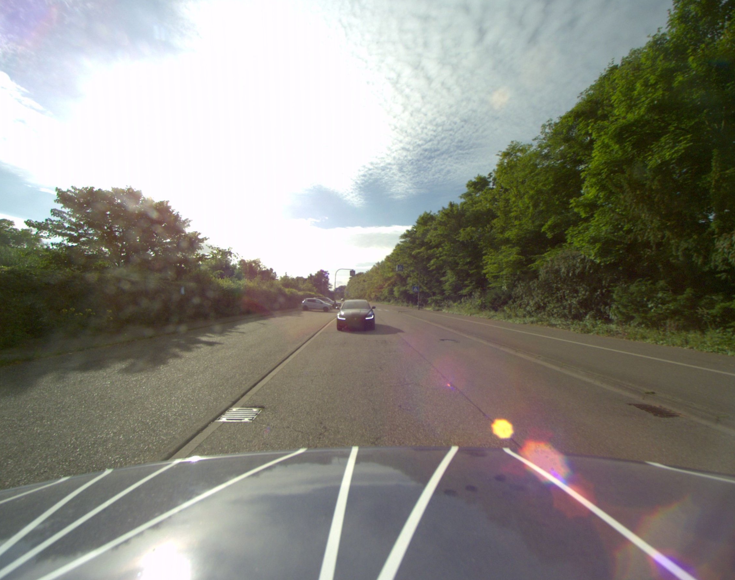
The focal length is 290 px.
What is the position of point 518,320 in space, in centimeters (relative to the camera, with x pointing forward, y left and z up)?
(1848, -924, -192)

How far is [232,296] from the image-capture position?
19914 mm

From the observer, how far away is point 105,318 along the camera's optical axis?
10.0m

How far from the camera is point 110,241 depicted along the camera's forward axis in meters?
19.3

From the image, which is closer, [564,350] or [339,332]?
[564,350]

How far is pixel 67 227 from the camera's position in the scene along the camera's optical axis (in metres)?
17.9

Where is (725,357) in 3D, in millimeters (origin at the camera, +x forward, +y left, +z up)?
(8054, -9320, -1771)

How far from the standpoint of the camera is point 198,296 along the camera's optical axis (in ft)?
52.9

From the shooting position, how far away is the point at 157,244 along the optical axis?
22.3m

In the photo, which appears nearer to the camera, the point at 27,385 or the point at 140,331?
the point at 27,385

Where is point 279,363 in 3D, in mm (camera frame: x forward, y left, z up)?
(7652, 2349, -1954)

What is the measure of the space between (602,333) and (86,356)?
17173 mm

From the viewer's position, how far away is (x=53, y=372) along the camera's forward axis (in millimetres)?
5940

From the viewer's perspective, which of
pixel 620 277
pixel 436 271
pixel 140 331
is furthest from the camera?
pixel 436 271

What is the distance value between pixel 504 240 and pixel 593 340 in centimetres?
1381

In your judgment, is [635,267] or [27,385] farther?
[635,267]

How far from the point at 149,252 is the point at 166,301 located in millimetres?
12326

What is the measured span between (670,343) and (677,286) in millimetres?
3449

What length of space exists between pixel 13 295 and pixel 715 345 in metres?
18.7

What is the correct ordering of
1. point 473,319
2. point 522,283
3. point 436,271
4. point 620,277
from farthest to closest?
point 436,271 > point 473,319 > point 522,283 > point 620,277

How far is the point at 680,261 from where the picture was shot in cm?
954

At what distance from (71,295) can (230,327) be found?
22.0 ft

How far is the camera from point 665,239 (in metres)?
9.26
